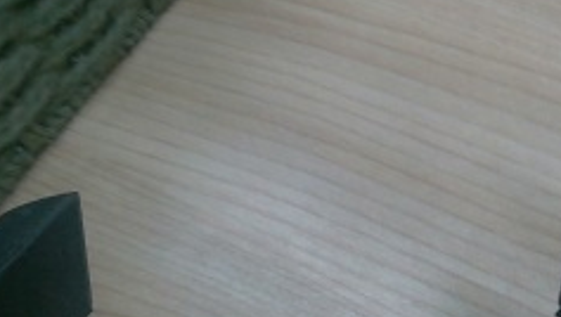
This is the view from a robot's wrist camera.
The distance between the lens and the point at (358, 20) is 6.3 inches.
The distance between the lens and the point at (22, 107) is 4.9 inches.
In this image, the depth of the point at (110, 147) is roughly 5.5 inches.
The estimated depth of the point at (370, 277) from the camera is 4.8 inches.
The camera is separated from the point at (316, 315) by 4.6 inches.
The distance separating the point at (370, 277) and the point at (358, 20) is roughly 3.2 inches.
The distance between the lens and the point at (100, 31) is 5.4 inches.
